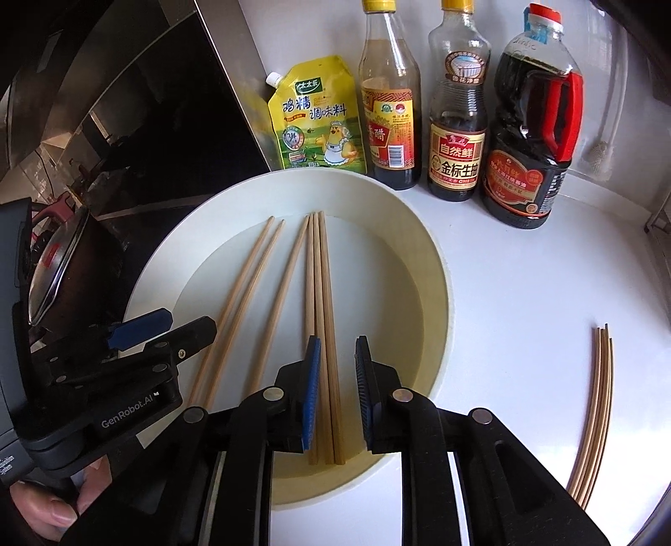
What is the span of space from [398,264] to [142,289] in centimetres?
26.1

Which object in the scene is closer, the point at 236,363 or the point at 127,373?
the point at 127,373

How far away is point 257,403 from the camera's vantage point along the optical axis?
0.239 feet

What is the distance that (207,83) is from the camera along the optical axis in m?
0.207

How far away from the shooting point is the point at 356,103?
0.866ft

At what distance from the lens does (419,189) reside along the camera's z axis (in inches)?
12.19

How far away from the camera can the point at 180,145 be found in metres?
0.299

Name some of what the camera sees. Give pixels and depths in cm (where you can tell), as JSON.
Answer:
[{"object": "lidded pot", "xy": [63, 269]}, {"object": "red handle", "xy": [572, 119]}, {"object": "plate", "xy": [436, 294], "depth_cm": 16.5}, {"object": "yellow seasoning pouch", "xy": [317, 118], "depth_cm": 29.3}]

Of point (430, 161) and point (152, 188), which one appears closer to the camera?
point (430, 161)

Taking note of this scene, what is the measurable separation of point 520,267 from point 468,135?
14.7 centimetres

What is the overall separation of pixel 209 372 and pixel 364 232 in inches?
7.91

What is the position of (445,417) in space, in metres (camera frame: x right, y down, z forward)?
(0.036, 0.043, 0.072)

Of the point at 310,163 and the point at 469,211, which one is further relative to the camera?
the point at 310,163

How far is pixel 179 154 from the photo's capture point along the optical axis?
318 mm

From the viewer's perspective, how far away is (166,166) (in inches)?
13.58

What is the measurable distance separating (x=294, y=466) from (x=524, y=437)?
189mm

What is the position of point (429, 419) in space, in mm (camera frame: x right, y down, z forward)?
(27, 39, 66)

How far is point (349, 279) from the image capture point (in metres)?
0.229
